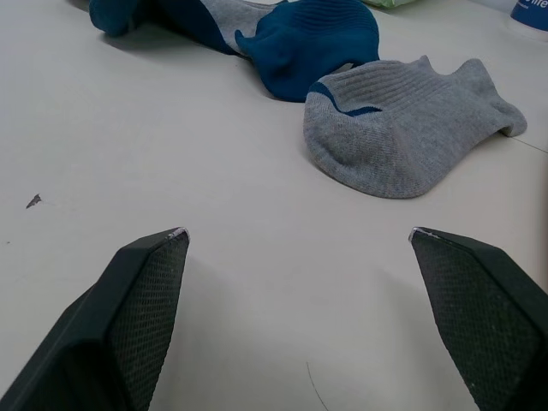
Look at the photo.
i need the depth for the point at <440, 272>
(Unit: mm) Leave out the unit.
87
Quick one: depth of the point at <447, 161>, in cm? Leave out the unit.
18.5
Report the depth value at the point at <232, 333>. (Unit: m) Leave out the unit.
0.104
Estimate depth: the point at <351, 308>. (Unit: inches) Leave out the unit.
4.6
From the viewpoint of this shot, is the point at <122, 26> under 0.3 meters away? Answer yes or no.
yes
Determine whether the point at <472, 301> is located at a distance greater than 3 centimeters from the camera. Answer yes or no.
yes
